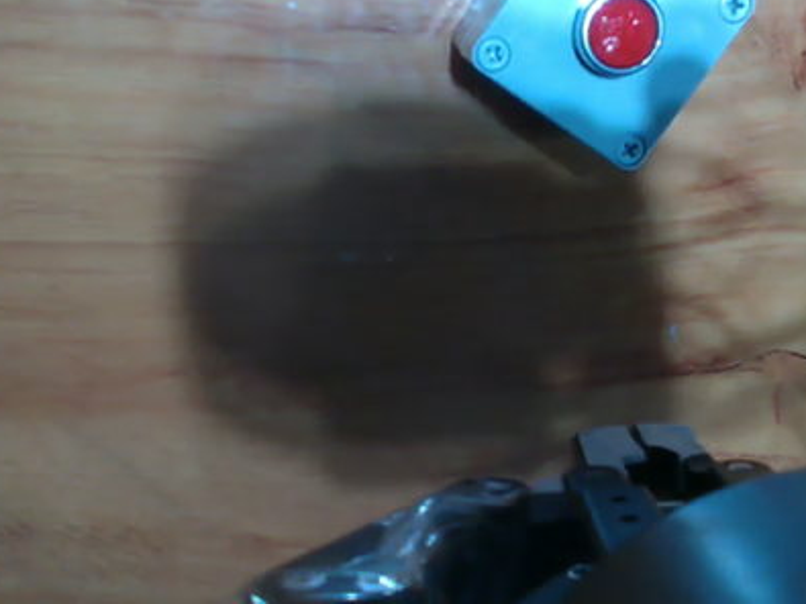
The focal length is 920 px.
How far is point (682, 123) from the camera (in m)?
0.416
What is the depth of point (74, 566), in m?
0.443
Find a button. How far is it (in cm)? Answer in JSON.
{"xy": [621, 19], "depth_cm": 30.4}
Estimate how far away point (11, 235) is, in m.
0.396
